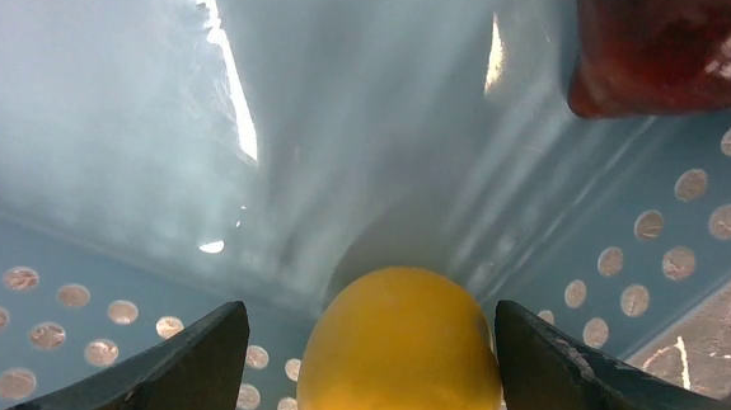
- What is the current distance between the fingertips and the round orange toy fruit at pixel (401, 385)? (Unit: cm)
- Approx. 3.1 cm.
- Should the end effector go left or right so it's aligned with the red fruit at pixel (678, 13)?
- Right.
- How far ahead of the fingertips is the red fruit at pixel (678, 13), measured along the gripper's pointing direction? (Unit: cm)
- Approx. 0.8 cm.
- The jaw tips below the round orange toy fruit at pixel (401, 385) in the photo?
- No.
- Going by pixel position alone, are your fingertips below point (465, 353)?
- No.
